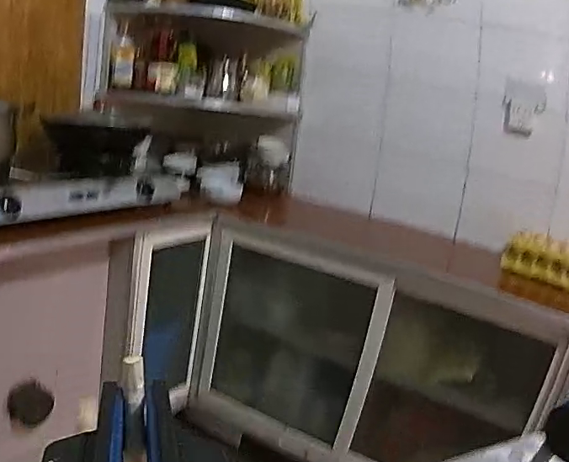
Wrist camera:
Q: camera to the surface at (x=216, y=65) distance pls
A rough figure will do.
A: 179 centimeters
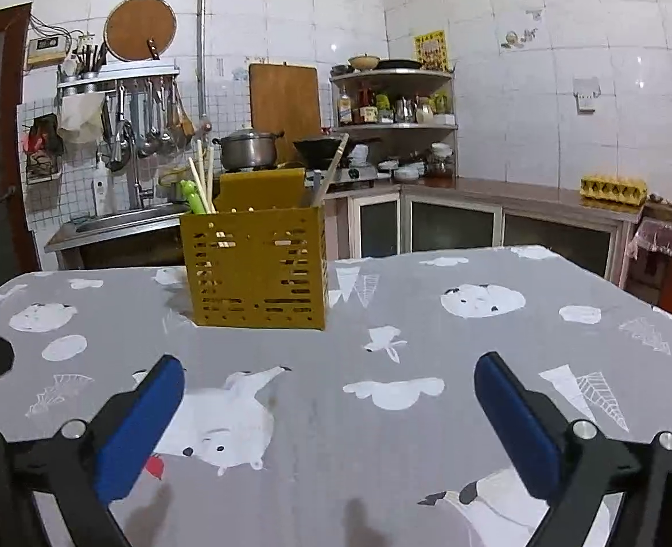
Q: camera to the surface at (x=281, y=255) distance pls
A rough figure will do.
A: 36 centimeters
